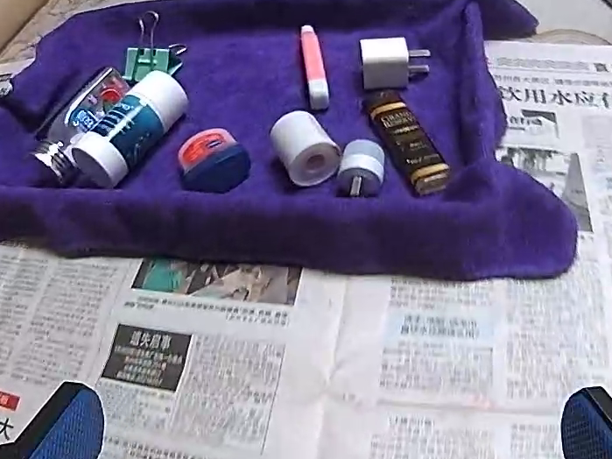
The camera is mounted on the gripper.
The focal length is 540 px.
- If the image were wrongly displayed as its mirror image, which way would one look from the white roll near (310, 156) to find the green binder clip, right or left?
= right
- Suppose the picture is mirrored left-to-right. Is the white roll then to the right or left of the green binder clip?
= left
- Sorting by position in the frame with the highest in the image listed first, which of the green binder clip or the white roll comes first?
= the green binder clip
